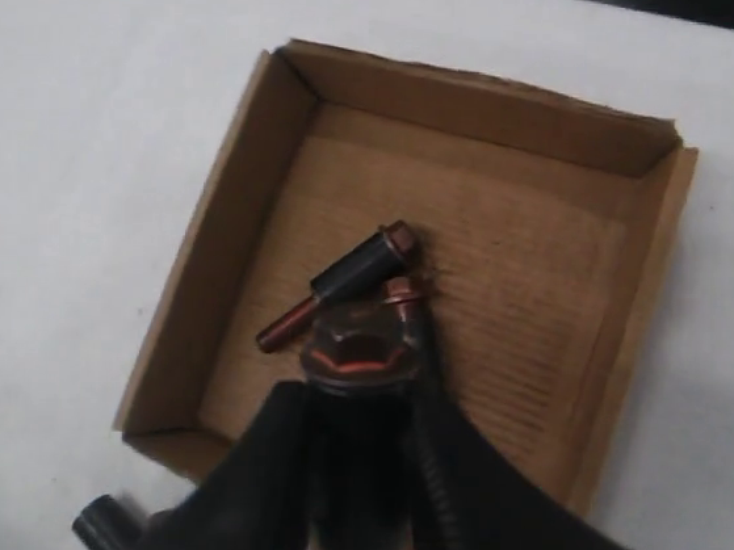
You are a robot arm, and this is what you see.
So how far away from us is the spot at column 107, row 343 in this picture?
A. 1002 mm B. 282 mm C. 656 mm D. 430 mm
B
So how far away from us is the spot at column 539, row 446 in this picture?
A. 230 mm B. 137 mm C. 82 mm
A
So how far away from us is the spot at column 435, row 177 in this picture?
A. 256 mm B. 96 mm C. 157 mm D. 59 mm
A
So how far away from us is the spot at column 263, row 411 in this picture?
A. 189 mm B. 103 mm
B
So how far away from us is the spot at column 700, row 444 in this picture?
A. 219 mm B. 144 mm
A
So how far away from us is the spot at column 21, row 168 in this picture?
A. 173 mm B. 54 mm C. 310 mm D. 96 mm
C
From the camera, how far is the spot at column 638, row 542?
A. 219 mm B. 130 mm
A
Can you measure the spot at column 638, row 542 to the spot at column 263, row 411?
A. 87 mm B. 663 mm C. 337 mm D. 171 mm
D
